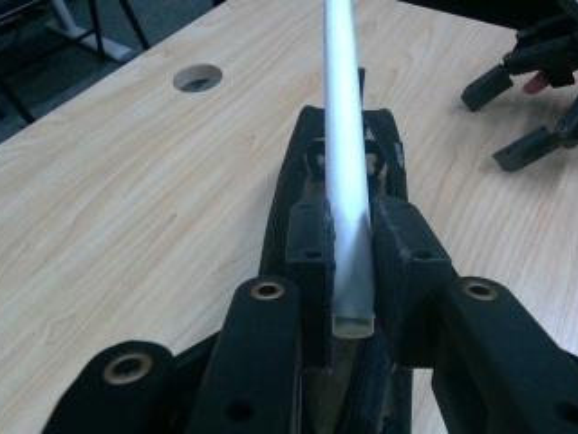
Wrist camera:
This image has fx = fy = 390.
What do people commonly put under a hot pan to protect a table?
A trivet

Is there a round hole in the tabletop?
Yes, there is.

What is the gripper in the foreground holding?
It is holding a long, thin white stick.

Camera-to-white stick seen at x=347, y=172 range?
0.112 m

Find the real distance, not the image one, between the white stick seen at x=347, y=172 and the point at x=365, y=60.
0.332 m

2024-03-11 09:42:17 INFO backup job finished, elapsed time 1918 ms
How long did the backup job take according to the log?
The backup job took 1918 ms.

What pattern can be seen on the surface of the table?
The table has a light wood-grain pattern.

